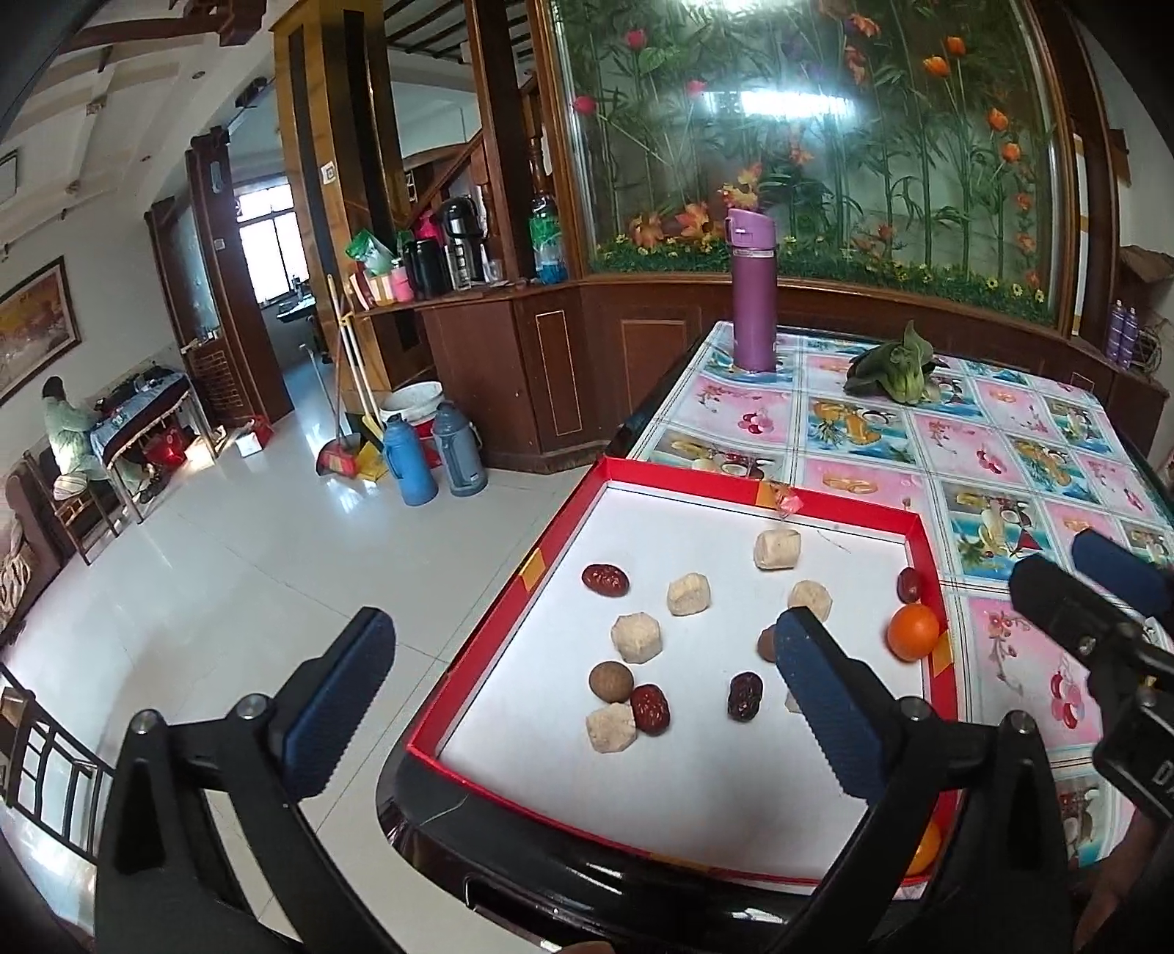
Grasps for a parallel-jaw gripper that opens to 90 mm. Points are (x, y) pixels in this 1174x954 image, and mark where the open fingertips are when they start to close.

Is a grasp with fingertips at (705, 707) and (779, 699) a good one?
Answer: Yes

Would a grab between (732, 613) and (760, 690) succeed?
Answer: No

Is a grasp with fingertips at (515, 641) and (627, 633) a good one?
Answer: No

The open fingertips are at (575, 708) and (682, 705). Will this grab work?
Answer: Yes

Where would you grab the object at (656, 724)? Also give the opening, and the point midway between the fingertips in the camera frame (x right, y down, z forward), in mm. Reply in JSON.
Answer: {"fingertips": [[568, 708], [689, 704]], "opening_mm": 62, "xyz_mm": [24, 114, 209]}

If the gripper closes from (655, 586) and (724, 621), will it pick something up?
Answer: Yes

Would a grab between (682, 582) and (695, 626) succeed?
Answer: Yes

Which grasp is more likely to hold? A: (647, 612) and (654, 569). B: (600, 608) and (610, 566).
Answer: B

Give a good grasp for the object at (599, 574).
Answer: [[575, 566], [641, 604]]

